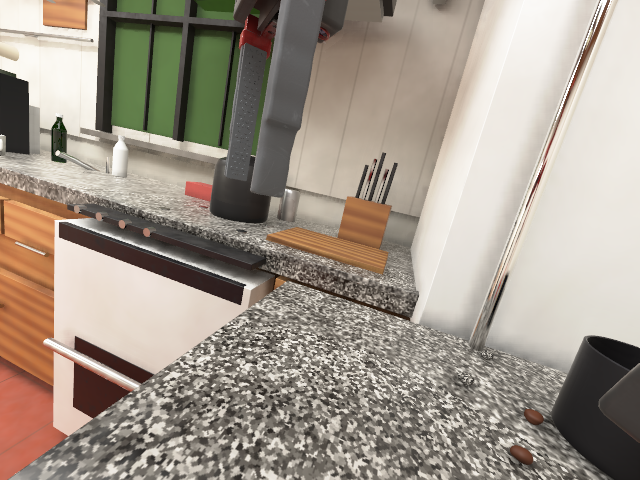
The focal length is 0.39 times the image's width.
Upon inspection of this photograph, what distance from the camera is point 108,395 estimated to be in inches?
34.30

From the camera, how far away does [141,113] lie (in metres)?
1.65

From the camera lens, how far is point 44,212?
1.00 meters

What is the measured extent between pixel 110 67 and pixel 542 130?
2.21m

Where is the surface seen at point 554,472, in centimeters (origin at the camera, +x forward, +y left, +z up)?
(26.0, -22.5, -22.3)

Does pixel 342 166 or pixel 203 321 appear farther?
pixel 342 166

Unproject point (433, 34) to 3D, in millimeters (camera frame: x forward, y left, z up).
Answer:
(1164, -487, 882)

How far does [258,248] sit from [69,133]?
6.756ft

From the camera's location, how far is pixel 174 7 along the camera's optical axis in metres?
1.49

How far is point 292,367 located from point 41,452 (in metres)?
1.28

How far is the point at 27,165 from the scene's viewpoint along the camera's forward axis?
1.23 meters

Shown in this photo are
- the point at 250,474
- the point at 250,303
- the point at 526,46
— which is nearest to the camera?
the point at 250,474

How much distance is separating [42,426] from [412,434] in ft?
4.83

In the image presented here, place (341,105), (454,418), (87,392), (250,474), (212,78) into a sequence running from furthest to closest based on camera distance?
(212,78), (341,105), (87,392), (454,418), (250,474)

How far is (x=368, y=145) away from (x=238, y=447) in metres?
1.29

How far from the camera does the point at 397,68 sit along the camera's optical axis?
4.011 ft

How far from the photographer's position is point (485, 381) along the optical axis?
0.38 m

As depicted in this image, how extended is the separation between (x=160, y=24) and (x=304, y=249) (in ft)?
5.36

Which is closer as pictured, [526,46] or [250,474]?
[250,474]

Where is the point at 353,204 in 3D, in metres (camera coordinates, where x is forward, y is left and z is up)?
(1.101, -0.136, 0.144)

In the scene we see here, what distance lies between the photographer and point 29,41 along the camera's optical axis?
184.6 centimetres

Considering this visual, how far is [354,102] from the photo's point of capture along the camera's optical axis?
129.7 cm
